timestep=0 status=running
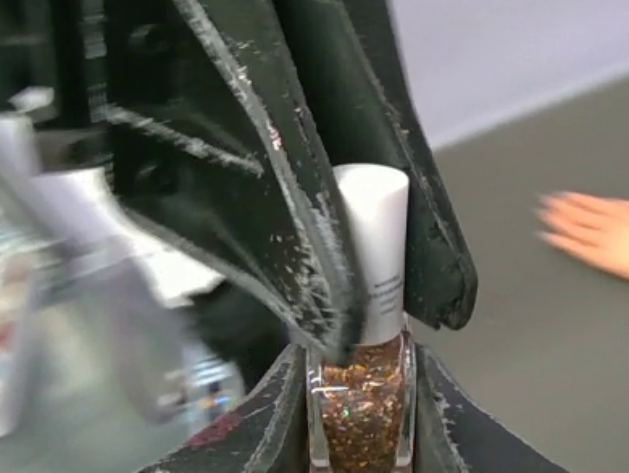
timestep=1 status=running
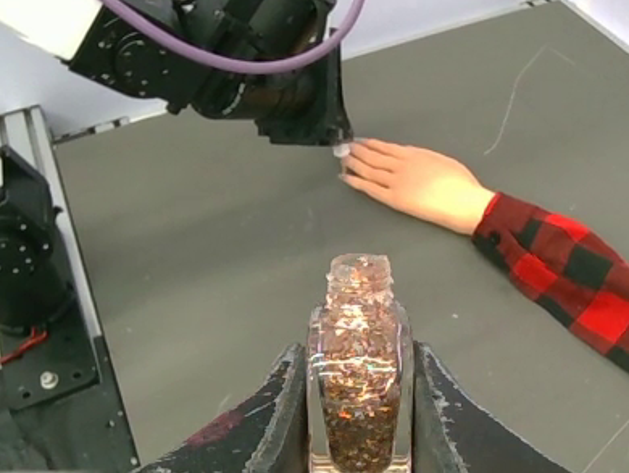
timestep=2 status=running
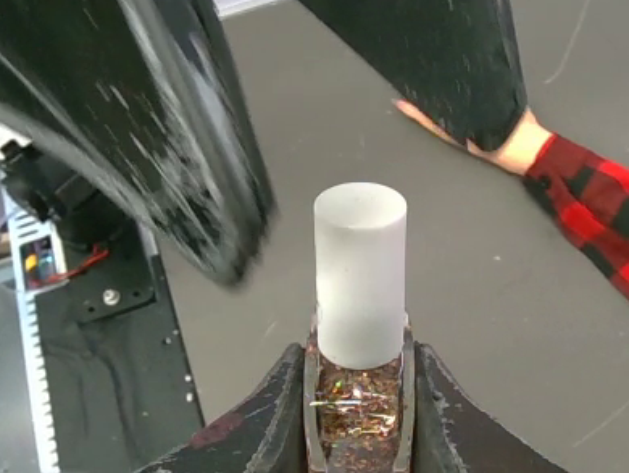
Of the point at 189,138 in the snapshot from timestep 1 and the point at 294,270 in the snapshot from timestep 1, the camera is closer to the point at 294,270 in the snapshot from timestep 1.
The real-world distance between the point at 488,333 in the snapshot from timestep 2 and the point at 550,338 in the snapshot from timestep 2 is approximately 0.05m.
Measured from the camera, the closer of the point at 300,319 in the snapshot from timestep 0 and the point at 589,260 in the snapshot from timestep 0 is the point at 300,319 in the snapshot from timestep 0.
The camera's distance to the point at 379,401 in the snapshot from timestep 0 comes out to 0.12m.
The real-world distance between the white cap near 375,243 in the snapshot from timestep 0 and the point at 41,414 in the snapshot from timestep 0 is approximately 0.70m.
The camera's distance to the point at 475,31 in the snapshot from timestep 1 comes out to 0.85m.
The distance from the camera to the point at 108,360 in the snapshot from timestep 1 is 0.55m.
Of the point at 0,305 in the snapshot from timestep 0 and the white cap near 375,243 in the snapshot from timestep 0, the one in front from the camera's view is the white cap near 375,243 in the snapshot from timestep 0.
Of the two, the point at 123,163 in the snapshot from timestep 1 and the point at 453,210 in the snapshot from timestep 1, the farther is the point at 123,163 in the snapshot from timestep 1.
